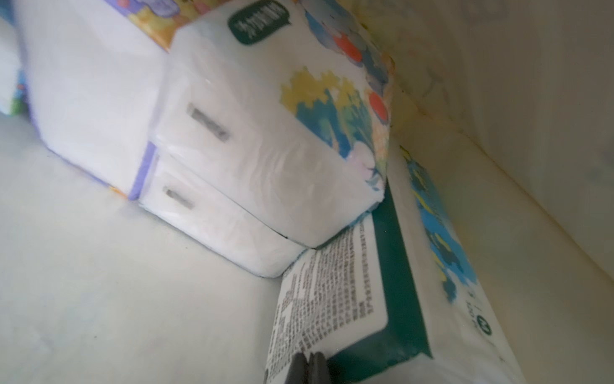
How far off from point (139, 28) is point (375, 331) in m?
0.12

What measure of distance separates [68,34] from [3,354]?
10.6cm

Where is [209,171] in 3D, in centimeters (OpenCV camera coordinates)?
(-4.1, -0.8, 11.8)

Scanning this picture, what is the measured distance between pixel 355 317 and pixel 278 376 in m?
0.04

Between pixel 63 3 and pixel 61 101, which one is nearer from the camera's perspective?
pixel 63 3

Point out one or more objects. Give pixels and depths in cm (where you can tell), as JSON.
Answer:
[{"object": "green-and-white tissue pack", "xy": [327, 298], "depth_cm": 12.1}, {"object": "canvas bag", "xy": [589, 88]}]

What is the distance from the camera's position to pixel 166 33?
9.6cm

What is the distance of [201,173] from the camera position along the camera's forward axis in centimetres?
11.8

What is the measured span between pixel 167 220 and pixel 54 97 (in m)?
0.07

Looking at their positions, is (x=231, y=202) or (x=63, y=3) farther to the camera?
(x=231, y=202)

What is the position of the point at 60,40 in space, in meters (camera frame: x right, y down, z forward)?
(-0.086, -0.049, 0.099)

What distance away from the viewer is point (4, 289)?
0.10 metres

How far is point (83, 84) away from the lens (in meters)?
0.11

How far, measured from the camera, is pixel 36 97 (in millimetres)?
113

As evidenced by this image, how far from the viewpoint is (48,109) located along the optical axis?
0.379 feet

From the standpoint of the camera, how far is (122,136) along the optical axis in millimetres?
118

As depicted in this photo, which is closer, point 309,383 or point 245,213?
point 309,383

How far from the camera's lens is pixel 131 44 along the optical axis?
9.6 cm
